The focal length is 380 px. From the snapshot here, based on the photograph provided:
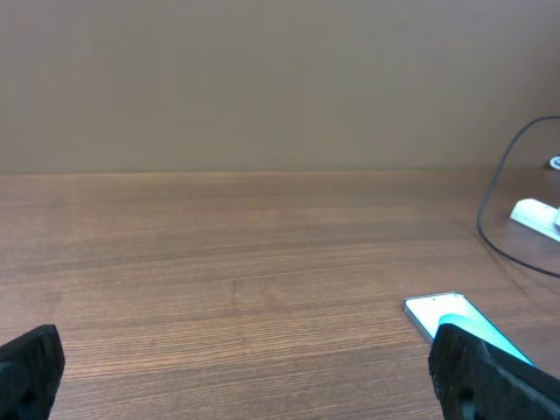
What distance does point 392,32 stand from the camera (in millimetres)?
603

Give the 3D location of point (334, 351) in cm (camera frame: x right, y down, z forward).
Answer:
(4.5, 11.9, 32.2)

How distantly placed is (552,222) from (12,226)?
70.0 centimetres

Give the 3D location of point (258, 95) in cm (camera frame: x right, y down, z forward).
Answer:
(-3.5, -18.0, 59.1)

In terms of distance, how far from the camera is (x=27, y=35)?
1.524ft

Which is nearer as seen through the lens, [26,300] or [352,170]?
[26,300]

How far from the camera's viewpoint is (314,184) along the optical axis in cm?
62.4

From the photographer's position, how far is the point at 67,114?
0.524 metres

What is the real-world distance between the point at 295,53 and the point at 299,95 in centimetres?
6.4

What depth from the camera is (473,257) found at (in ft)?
1.584

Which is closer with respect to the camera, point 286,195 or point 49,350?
point 49,350

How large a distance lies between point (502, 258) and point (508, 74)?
1.284ft

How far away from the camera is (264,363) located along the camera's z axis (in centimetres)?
30.1

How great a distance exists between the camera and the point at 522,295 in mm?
424

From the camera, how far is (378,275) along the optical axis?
42.5 centimetres

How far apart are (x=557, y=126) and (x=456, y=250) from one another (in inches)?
19.60

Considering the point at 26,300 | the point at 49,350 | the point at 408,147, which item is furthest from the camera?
the point at 408,147
